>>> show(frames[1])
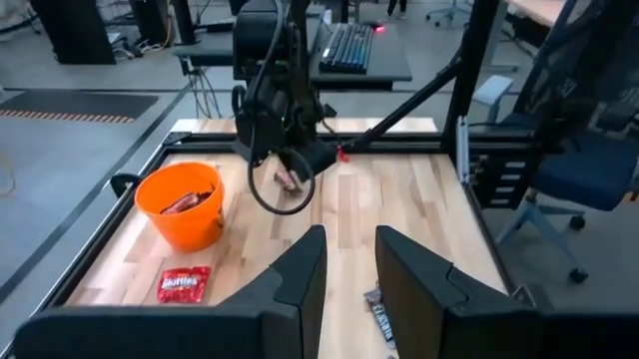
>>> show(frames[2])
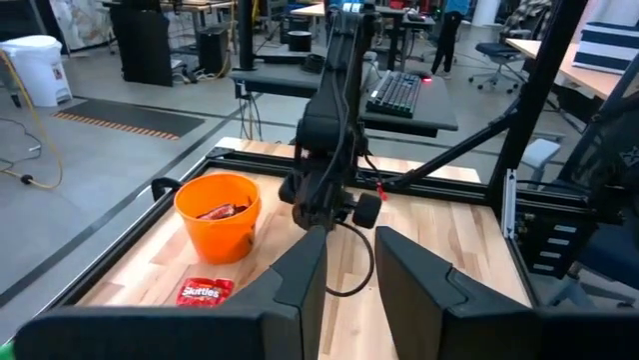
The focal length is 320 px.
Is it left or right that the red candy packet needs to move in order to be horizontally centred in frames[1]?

Right

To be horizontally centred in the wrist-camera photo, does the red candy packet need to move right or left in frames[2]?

Right

